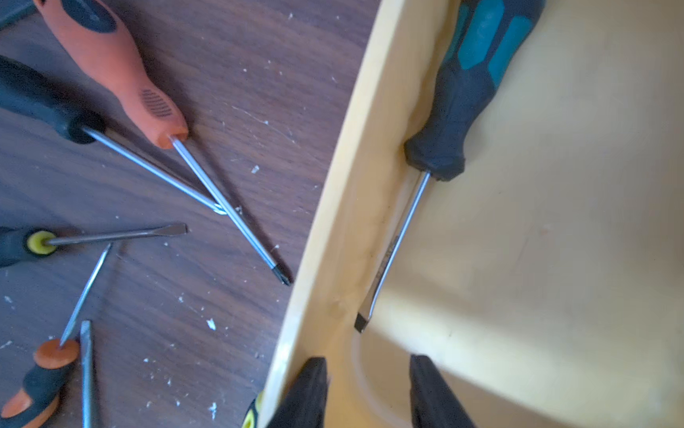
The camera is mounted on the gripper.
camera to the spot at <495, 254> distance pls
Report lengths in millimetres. About 121 millimetres.
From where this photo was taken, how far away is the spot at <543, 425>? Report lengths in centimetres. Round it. About 12 centimetres.
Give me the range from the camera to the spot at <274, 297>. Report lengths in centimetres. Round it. About 15 centimetres.
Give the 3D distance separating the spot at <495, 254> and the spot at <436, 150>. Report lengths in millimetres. About 57 millimetres.
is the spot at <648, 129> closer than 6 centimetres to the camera No.
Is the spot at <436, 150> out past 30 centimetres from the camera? No.
